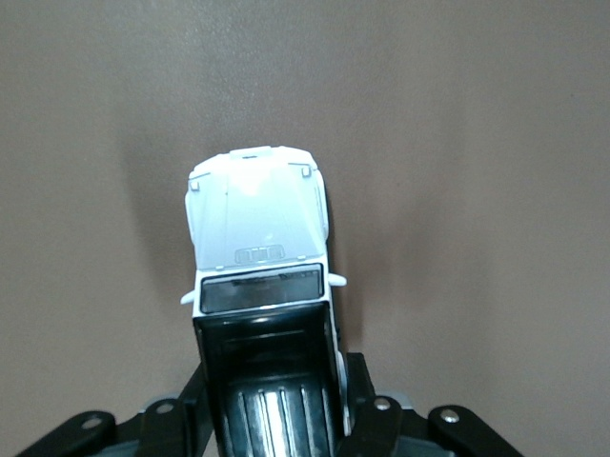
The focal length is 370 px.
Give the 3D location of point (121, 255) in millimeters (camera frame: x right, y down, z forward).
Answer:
(-80, 10, 158)

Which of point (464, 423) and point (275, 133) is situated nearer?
point (464, 423)

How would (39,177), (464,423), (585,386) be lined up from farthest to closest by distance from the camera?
1. (585,386)
2. (39,177)
3. (464,423)

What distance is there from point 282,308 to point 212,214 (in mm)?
42

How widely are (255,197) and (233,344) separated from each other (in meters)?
0.05

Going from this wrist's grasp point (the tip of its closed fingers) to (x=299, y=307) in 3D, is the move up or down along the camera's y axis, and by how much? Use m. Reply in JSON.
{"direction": "up", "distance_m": 0.038}

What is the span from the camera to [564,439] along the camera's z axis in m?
0.18

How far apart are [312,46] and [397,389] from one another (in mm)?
157

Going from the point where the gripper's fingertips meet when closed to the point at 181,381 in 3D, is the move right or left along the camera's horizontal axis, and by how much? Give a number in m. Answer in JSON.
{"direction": "left", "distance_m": 0.047}

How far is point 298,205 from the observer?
0.440ft

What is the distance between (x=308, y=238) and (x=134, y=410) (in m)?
0.12

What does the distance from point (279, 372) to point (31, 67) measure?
0.15 metres

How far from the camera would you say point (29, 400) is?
16.5 cm

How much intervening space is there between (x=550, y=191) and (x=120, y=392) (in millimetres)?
213

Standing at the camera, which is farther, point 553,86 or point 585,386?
point 585,386

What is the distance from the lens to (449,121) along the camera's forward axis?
6.16 inches

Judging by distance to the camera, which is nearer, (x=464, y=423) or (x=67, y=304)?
(x=464, y=423)

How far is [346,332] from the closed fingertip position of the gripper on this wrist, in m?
0.03

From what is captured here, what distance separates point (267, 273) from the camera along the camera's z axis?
130 mm

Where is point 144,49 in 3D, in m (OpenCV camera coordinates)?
(-0.065, -0.073, 0.146)

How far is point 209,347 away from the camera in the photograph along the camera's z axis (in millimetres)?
121

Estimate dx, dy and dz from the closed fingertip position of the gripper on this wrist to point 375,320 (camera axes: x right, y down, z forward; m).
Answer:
(0.041, -0.022, 0.003)

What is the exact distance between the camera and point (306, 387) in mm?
124

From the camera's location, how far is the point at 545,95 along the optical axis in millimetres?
157

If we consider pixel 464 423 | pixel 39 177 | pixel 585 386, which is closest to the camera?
pixel 464 423

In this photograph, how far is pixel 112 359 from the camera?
0.16m

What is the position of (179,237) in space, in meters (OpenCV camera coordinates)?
(-0.055, 0.002, 0.158)
